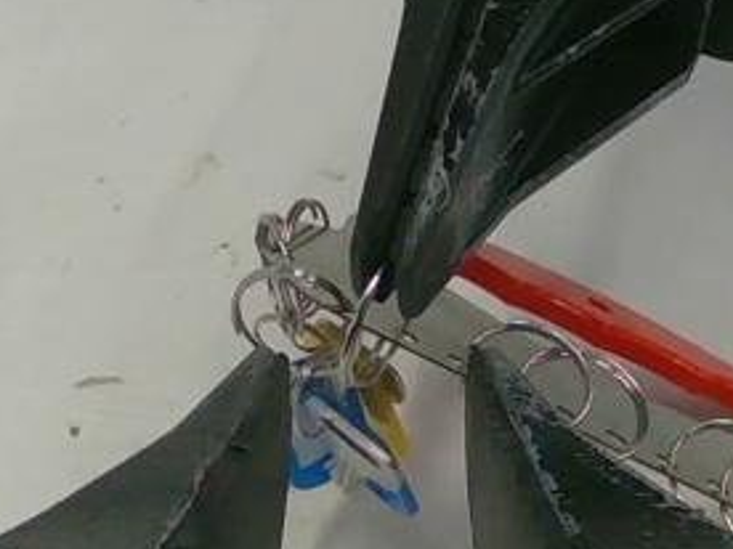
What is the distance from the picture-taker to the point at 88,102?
393 mm

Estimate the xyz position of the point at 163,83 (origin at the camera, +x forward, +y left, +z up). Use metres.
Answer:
(0.389, 0.076, 0.072)

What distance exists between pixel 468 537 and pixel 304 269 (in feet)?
0.294

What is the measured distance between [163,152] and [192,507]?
0.287m

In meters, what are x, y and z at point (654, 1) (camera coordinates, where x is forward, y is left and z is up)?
(0.169, -0.047, 0.045)

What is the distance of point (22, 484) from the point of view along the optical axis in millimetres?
290

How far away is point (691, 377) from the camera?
8.43 inches

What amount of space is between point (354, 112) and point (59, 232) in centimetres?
10.7

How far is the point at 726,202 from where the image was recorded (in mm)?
293

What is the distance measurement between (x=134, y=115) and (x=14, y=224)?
5.9 centimetres

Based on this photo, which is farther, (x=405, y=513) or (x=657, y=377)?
(x=405, y=513)

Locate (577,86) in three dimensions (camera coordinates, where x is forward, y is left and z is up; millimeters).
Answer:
(181, -37, 33)

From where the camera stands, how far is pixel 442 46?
0.150m

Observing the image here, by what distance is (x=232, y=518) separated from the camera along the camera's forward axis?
0.302 feet

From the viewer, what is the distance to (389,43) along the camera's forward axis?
0.372 meters

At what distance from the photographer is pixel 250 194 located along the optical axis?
0.340 m

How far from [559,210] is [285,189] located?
8.9 centimetres

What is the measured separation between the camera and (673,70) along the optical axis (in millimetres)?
186

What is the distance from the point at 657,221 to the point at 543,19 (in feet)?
0.526
